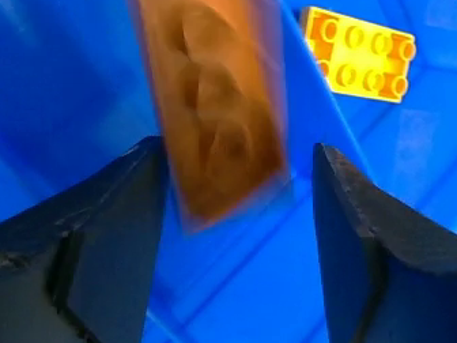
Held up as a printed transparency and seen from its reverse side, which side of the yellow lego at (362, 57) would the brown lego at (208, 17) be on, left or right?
Right.
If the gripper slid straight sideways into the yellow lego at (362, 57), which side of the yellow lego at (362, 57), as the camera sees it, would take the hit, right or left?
Left.
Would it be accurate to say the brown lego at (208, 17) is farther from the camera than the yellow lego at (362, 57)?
No.
